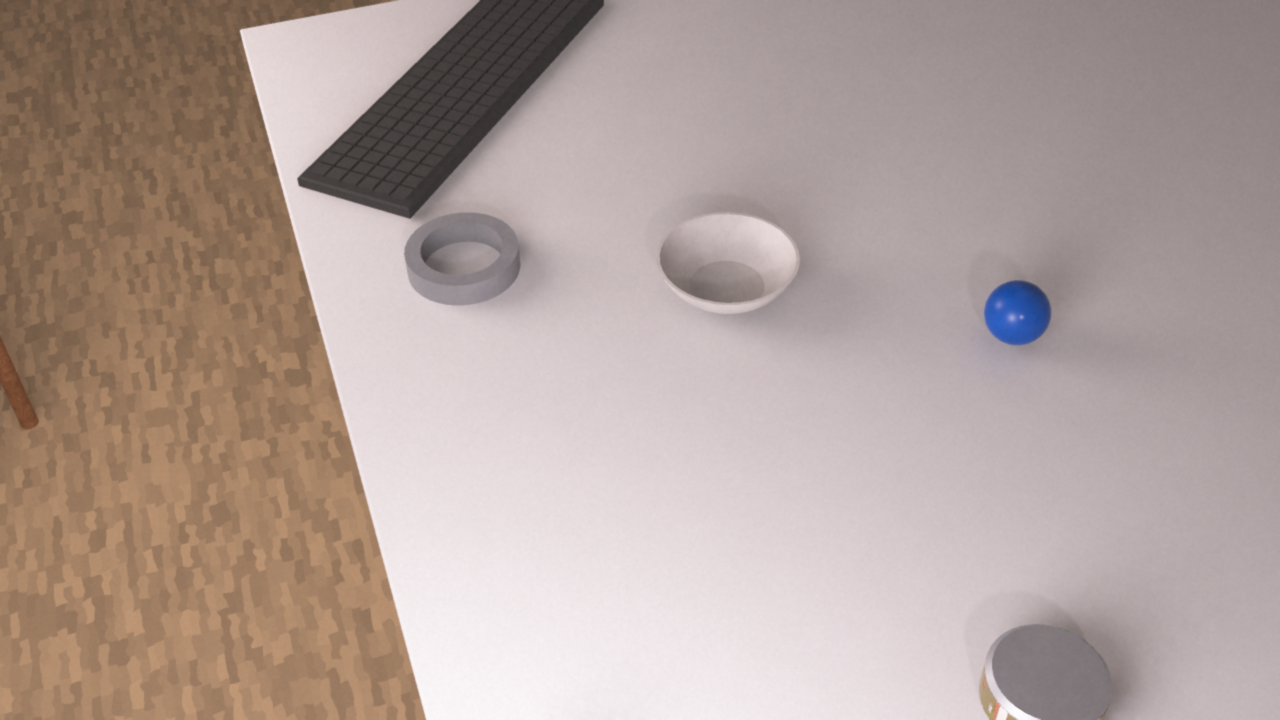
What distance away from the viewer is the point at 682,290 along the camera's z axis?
128.0 cm

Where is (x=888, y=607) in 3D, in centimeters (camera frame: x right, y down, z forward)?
(18.3, 18.3, 104.3)

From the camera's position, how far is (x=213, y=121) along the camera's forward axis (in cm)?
287.9

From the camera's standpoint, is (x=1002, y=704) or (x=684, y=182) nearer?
(x=1002, y=704)

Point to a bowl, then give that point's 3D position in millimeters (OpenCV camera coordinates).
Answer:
(727, 261), at (82, -92, 1319)

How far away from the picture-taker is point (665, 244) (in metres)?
1.290

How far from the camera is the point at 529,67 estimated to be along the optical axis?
5.054ft

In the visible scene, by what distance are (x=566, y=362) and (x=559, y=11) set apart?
1.824 feet

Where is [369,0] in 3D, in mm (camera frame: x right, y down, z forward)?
(-614, -816, 3211)

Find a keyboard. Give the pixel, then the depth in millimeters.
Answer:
(446, 103), 1488 millimeters

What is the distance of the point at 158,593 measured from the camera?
6.686 feet

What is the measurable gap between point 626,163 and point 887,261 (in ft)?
0.955

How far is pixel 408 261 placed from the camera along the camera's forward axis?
1295 mm

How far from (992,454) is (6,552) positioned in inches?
61.47

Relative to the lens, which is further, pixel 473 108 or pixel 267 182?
pixel 267 182

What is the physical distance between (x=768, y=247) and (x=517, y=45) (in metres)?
0.438

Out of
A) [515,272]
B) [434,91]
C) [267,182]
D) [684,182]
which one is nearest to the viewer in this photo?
[515,272]

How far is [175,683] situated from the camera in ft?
6.331

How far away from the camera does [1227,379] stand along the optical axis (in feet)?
3.956
